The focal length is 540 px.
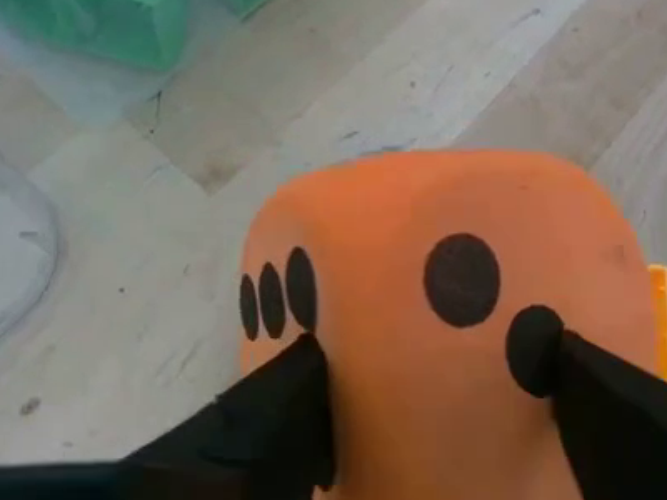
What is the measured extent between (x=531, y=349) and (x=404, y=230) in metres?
0.031

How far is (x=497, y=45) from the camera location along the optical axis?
0.618 feet

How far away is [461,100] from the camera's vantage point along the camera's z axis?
0.605 feet

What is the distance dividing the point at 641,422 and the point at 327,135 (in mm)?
134

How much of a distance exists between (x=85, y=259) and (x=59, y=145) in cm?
3.6

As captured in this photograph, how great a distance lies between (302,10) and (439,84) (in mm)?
53

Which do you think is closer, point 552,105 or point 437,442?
point 437,442

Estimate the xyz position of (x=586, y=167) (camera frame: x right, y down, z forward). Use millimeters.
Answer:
(90, -29, 184)

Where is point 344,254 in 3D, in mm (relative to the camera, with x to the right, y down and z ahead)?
(2, 1, 88)

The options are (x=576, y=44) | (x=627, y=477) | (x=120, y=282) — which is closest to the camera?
(x=627, y=477)

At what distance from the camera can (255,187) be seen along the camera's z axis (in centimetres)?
17.6

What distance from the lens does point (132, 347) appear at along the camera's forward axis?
0.166 metres

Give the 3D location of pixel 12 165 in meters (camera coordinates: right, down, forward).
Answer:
(-0.096, -0.025, 0.172)

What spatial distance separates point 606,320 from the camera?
0.339 feet

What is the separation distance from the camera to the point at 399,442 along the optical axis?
0.085 metres

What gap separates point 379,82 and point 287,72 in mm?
31

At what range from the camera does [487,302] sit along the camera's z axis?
0.293ft

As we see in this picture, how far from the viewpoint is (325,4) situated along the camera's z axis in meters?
0.187

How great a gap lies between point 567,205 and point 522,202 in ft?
0.043

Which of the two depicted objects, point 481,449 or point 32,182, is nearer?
point 481,449

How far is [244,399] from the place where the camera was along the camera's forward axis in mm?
77

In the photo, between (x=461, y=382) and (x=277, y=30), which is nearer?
(x=461, y=382)

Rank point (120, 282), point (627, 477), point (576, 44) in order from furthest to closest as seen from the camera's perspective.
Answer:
point (576, 44)
point (120, 282)
point (627, 477)
